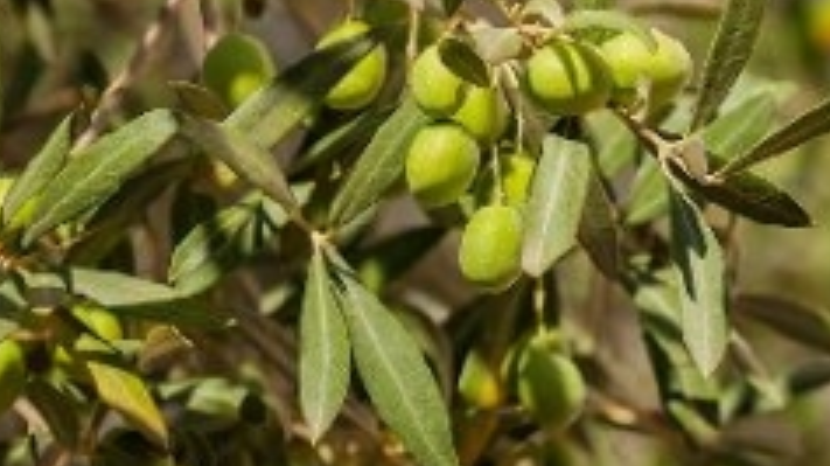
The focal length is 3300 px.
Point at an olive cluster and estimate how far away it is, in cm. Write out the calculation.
Pixel: (492, 124)
Edges: (422, 204), (663, 33)
Apparent size = √((663 − 422)² + (204 − 33)²) = 296 px
Physical size ≈ 5.1 cm
Depth = focal length × physical size ÷ apparent size = 3300 × 5.1 ÷ 296 = 56.9 cm
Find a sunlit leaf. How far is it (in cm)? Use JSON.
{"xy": [400, 380], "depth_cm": 58.7}
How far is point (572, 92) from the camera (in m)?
0.56
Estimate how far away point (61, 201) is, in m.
0.59
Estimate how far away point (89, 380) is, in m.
0.60
